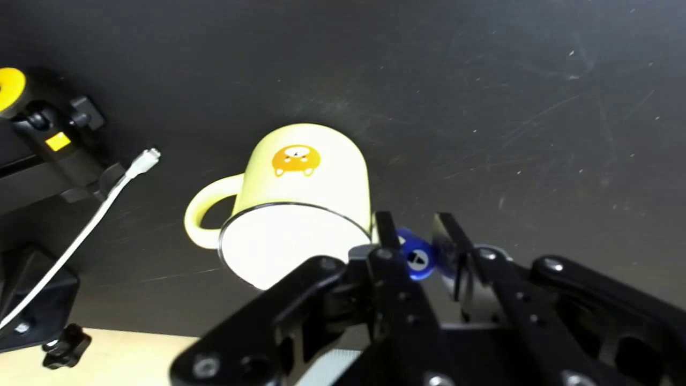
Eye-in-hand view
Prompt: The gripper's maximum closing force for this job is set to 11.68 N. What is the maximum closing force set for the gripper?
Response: The maximum closing force is set to 11.68 N.

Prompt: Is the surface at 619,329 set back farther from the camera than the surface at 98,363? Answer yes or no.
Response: No.

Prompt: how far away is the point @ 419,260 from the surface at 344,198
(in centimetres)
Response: 7.0

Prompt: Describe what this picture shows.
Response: A black gripper holds a blue object beside a yellow mug lying on a scuffed dark surface, with a white cable and black clamp-like hardware at the left.

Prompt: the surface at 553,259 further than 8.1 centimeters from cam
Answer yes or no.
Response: Yes.

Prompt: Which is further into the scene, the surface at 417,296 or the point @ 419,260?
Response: point @ 419,260

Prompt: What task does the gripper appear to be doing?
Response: Handling a blue object near a mug

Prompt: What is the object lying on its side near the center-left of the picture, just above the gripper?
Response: It is a pale yellow mug with an orange animal face on it.

